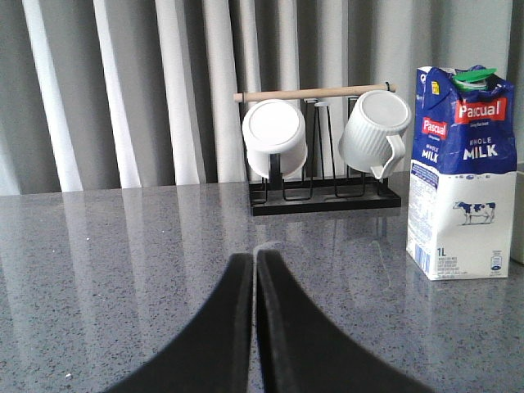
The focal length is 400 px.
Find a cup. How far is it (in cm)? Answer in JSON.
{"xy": [372, 147], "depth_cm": 55.3}
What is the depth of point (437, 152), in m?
0.383
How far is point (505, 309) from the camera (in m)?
0.342
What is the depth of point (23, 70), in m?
0.760
